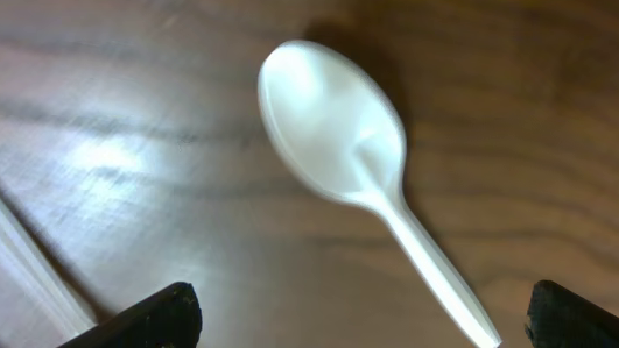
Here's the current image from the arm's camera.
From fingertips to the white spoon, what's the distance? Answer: ~60 millimetres
